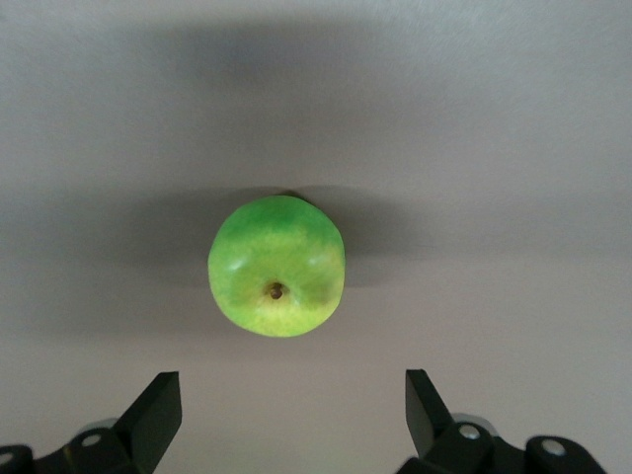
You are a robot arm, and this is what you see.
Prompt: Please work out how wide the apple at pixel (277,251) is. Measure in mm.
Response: Around 79 millimeters

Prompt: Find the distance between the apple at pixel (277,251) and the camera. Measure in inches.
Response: Around 8.1 inches

